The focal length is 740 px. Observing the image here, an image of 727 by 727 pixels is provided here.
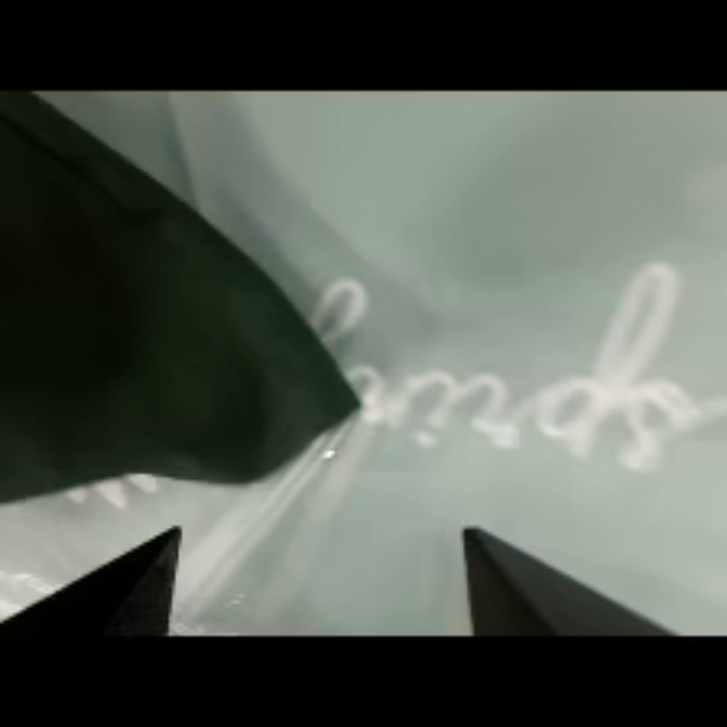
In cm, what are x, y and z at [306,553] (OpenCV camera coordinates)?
(-0.3, 5.3, 26.2)

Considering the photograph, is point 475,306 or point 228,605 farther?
point 228,605

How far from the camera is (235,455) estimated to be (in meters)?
0.248

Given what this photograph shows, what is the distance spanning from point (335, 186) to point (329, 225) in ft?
0.034

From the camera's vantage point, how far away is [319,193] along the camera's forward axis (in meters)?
0.185

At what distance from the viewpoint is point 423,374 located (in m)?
0.201

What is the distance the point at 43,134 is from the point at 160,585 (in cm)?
13.0

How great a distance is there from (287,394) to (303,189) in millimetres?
63

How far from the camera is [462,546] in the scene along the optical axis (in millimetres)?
228

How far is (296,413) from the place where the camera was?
0.227 m

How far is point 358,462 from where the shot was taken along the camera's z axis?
22.9 centimetres

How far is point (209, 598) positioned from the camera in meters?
0.304

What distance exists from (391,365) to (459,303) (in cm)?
2.8

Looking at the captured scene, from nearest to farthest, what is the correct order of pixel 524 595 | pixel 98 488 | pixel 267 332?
pixel 524 595 → pixel 267 332 → pixel 98 488

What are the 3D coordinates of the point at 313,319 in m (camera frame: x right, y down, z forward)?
(-0.001, -0.024, 0.207)

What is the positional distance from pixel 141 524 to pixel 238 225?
0.143 m

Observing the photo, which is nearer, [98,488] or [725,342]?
[725,342]

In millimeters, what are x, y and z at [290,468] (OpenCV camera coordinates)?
(-8, 21, 243)

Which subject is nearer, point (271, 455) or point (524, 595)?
point (524, 595)

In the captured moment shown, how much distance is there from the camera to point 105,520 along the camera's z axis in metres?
0.306

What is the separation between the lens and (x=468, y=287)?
0.181m

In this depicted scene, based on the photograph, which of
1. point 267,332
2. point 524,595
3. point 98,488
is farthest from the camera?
point 98,488

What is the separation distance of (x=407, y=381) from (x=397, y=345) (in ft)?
0.037
